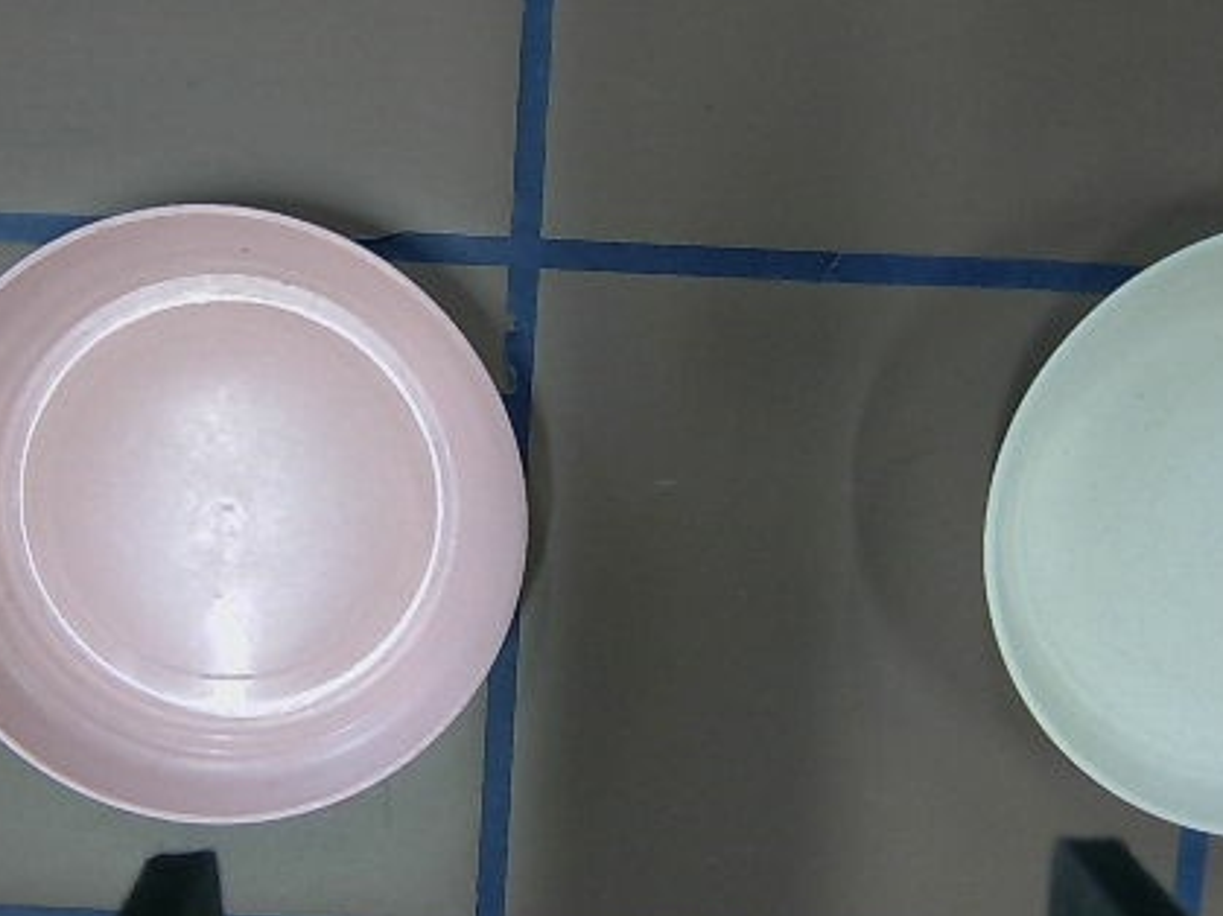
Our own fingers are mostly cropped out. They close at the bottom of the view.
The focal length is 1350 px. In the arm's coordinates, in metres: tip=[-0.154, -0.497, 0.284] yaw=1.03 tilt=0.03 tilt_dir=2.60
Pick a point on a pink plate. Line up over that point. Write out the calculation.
Pink plate: pixel (214, 514)
Going straight down, the gripper lands at: (565, 489)
Error right in the picture: about -0.119 m
Error up in the picture: about -0.005 m
Picture right, in the arm's axes = (cos(yaw), sin(yaw)) = (cos(1.03), sin(1.03)) = (0.515, 0.857)
Picture up, in the arm's axes = (-sin(yaw), cos(yaw)) = (-0.857, 0.515)
Move = error right * picture right + error up * picture up = -0.119 * (0.515, 0.857) + (-0.005) * (-0.857, 0.515) = (-0.057, -0.105) m
Target = tip + move = (-0.154, -0.497) + (-0.057, -0.105) = (-0.211, -0.602) m
Length of the move = sqrt((-0.057)^2 + (-0.105)^2) = 0.119 m
Lined up to begin with (within 0.02 m)? 0.119 >= 0.02, so no
